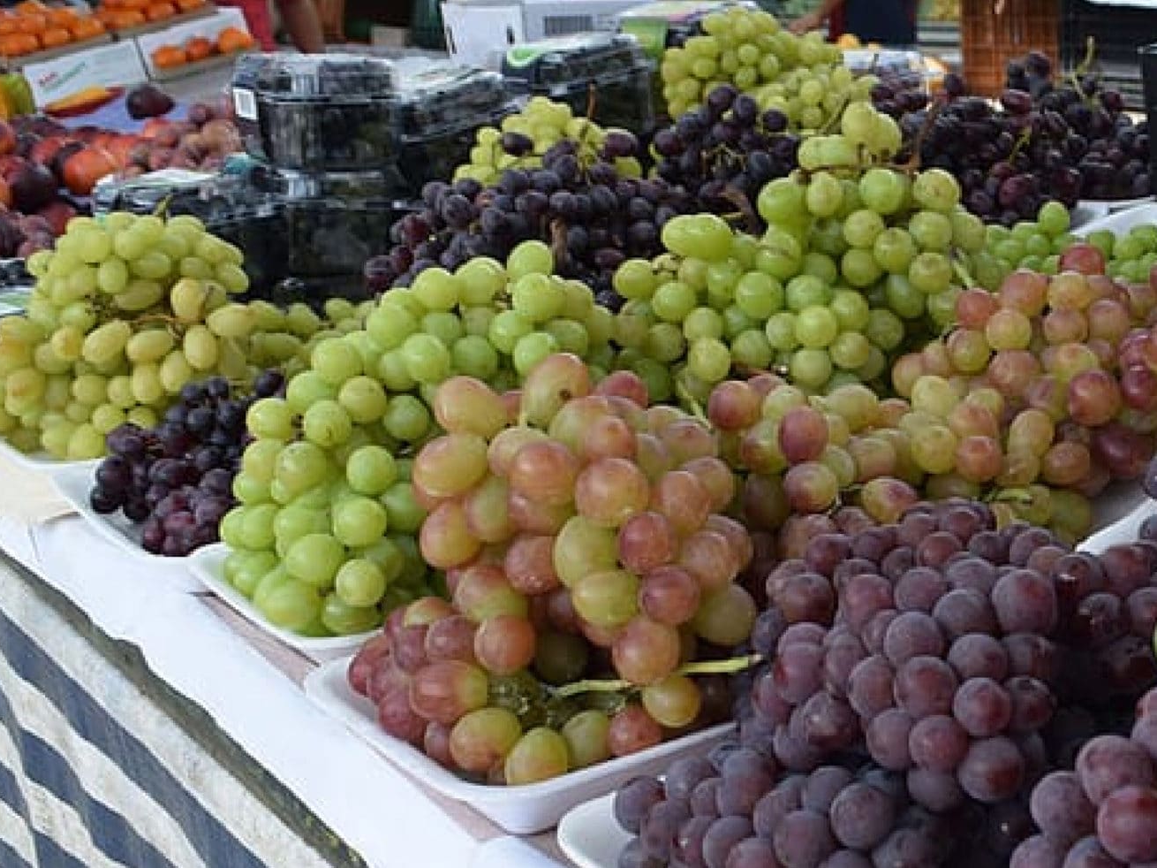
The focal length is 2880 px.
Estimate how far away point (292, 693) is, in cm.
97.0
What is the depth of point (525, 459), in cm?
88.4
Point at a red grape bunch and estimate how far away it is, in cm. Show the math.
Location: (558, 575)
Opposite edges: (477, 774), (640, 385)
Size in pixels = √((640 − 477)² + (774 − 385)²) = 422 px
Actual size ≈ 13.1 cm
Distance from the camera = focal length × actual size / size in pixels = 2880 × 13.1 / 422 = 89.4 cm
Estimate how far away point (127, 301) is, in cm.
117.7
